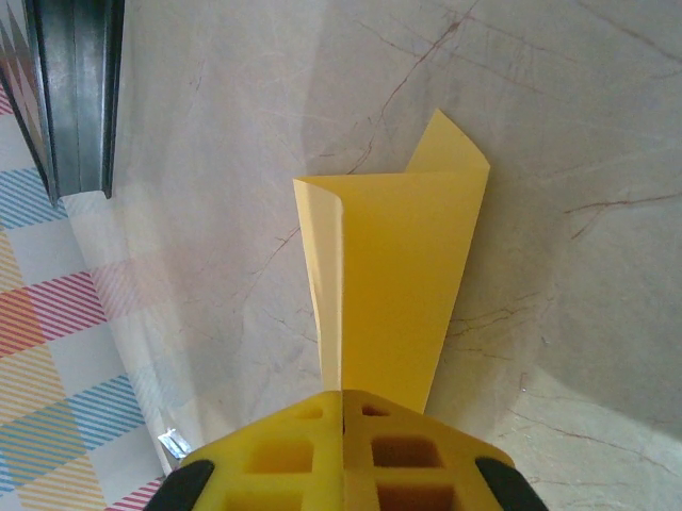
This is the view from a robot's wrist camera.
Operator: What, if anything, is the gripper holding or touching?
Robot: The gripper seems to be pinching or touching the near end of a folded yellow piece of paper.
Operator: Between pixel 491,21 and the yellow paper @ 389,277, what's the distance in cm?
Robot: 5.7 centimeters
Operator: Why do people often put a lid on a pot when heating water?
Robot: A lid keeps the heat in, so the water boils sooner.
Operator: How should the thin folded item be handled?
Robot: Grip it lightly to avoid creasing it
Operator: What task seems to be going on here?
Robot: Picking up or folding paper
